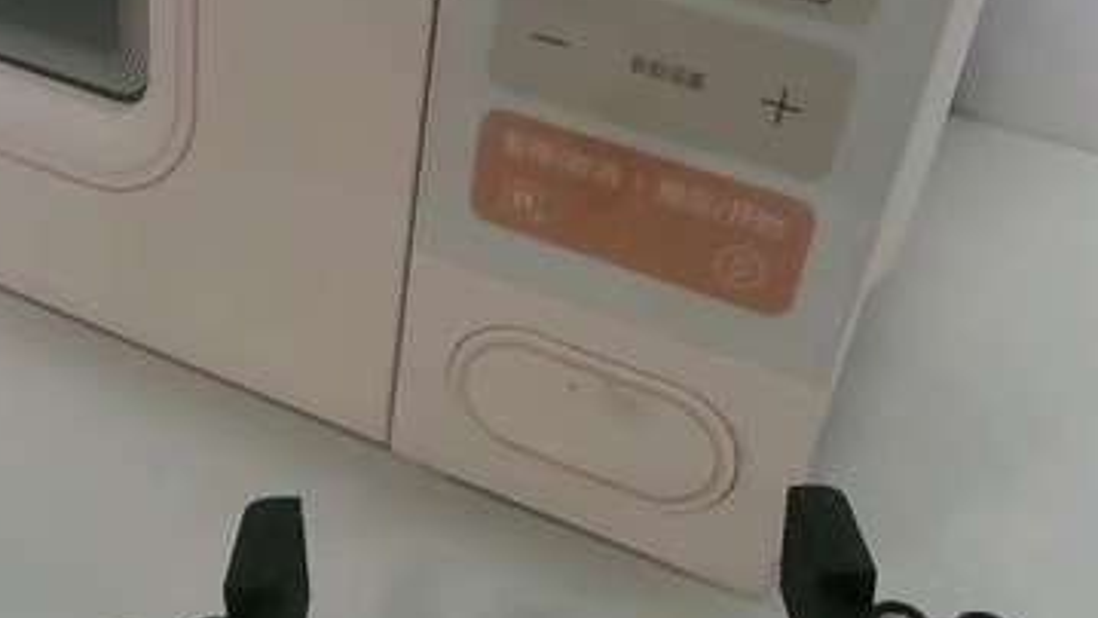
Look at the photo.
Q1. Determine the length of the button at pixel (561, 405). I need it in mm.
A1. ~56 mm

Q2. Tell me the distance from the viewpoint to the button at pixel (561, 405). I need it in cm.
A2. ~22.9 cm

